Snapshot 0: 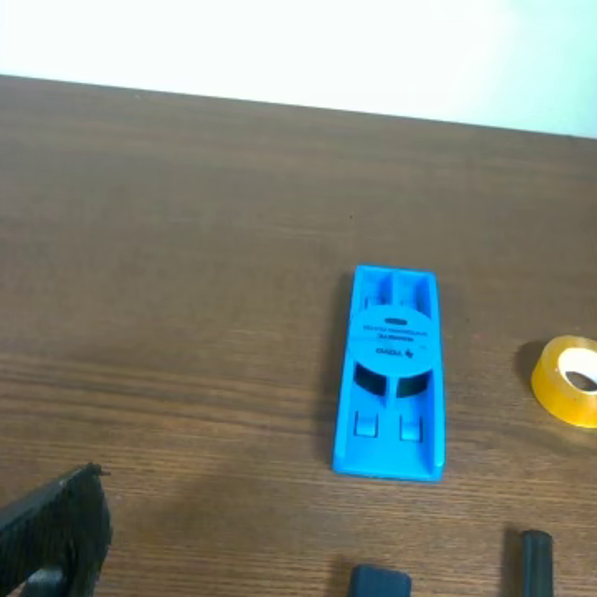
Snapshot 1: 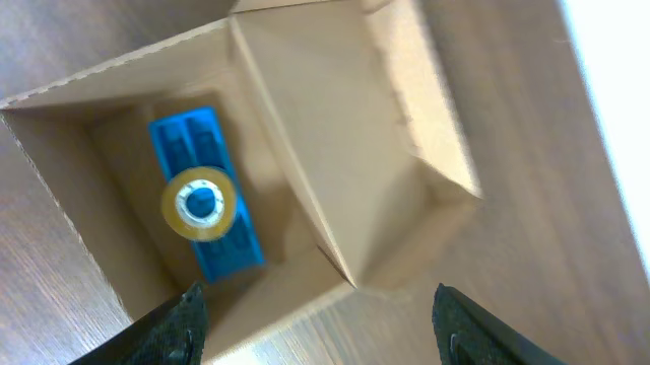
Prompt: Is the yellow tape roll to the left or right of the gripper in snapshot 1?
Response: Left.

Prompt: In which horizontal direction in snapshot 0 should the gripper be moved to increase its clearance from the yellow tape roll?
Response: Left.

